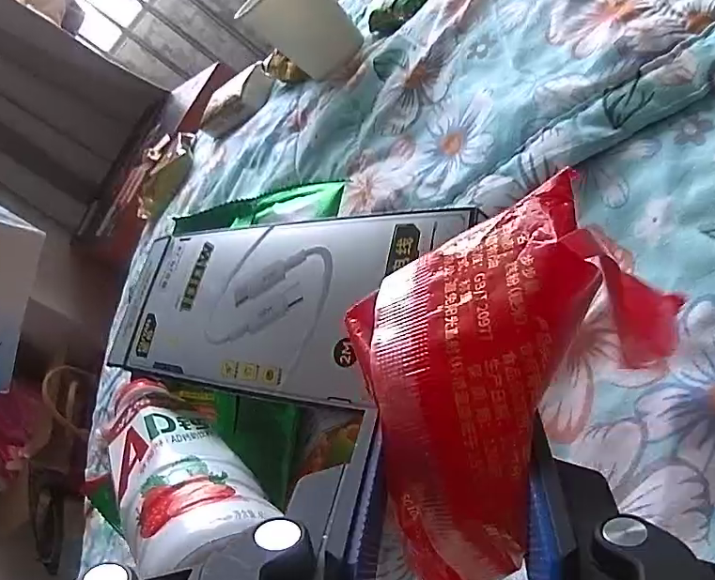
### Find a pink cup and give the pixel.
I don't see a pink cup.

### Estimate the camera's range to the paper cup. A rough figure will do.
39 cm

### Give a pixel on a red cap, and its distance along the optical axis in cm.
<137, 393>, 29 cm

